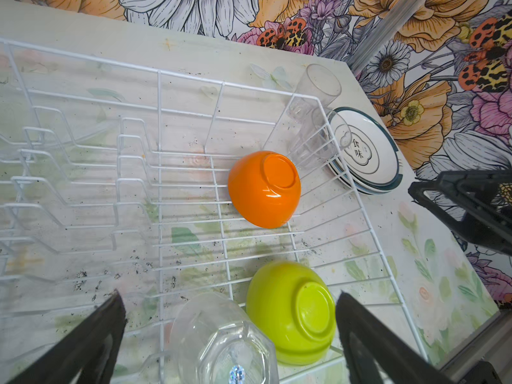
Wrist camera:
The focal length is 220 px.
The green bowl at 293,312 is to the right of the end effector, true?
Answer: yes
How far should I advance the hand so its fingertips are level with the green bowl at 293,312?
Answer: 8.2 cm
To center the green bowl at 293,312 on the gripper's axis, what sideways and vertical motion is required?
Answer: right by 6.6 cm; down by 12.3 cm
